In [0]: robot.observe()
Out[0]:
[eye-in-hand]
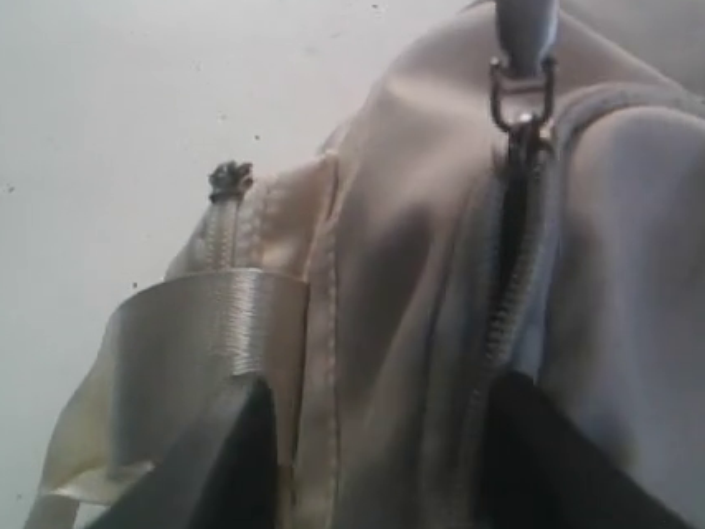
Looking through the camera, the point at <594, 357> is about 11cm away.
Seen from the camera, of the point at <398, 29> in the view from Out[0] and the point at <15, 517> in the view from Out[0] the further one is the point at <398, 29> in the view from Out[0].
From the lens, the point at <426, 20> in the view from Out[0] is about 39cm away.
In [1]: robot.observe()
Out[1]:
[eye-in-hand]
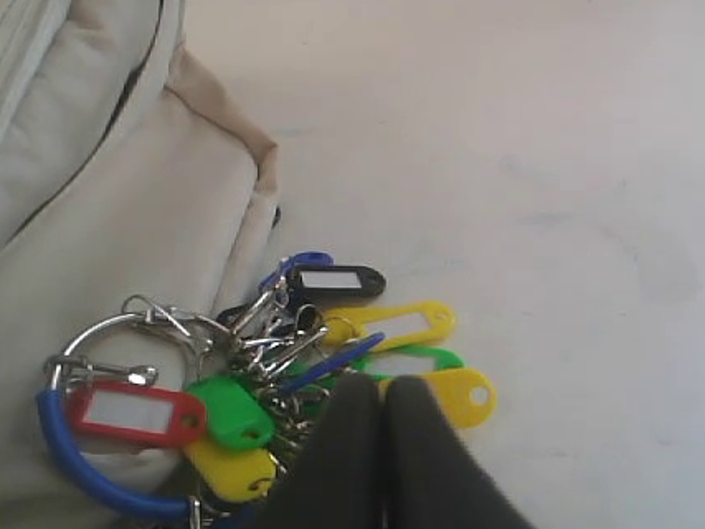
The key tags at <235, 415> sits 30cm from the camera.
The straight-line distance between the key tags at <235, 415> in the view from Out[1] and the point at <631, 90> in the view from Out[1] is 35cm.
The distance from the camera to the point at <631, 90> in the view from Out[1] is 51cm.
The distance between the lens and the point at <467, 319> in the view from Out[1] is 36cm.
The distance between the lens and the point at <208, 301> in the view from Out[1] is 35cm.
